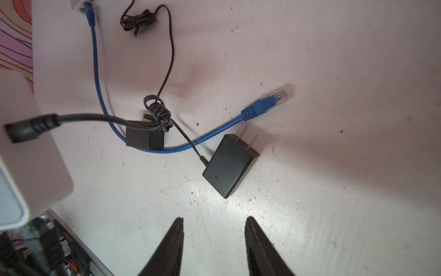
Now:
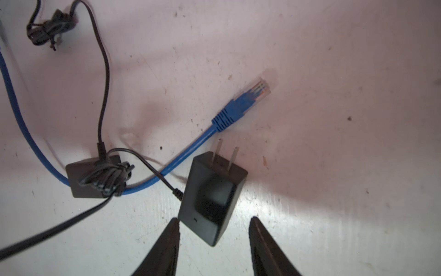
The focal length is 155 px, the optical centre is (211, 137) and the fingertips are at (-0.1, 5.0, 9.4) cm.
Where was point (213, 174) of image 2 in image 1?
[237, 148]
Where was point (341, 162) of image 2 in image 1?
[329, 162]
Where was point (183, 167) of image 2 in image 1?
[211, 141]
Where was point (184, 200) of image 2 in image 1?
[211, 163]
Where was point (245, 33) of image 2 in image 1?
[279, 55]
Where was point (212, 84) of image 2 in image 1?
[247, 86]
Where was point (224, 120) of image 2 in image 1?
[250, 113]
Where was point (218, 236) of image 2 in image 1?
[230, 192]
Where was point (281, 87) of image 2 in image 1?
[296, 98]
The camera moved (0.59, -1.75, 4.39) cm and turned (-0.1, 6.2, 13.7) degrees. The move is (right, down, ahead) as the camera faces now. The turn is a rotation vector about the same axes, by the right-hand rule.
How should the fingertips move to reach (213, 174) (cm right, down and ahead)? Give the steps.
Match in image 1: (237, 148)
Lens distortion: small
Corrected for the turn = (237, 148) rotated by (0.1, -6.2, -13.7) degrees = (222, 143)
Parallax in y = 143 - 174 = -31 px
Pixels from centre = 143 - 137 = 6 px
Depth = (focal length * move down - pixels from centre * move ahead) / parallax = (155 * (-1.75) - 6 * 4.39) / (-31) = (-271.25 - 26.34) / (-31) = -297.59 / (-31) = 9.6 cm
Right of the camera ≈ 0.1 cm
Down from the camera ≈ 2.1 cm
Offset = (right, down, depth) - fingertips = (0.1, 2.1, 9.6) - (-0.1, 5.0, 9.4) = (0.2, -2.9, 0.2) cm
Between the fingers? no
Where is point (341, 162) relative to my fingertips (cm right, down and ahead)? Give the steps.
Match in image 1: (329, 162)
Lens distortion: small
Corrected for the turn = (329, 162) rotated by (0.1, -6.2, -13.7) degrees = (307, 135)
Parallax in x = 307 - 341 = -34 px
Pixels from centre = 307 - 211 = 96 px
Depth = (focal length * move right - pixels from centre * move ahead) / parallax = (155 * 0.59 - 96 * 4.39) / (-34) = (91.45 - 421.44) / (-34) = -329.99 / (-34) = 9.7 cm
Right of the camera ≈ 8.2 cm
Down from the camera ≈ 1.4 cm
Offset = (right, down, depth) - fingertips = (8.2, 1.4, 9.7) - (-0.1, 5.0, 9.4) = (8.3, -3.6, 0.3) cm
Between the fingers? no
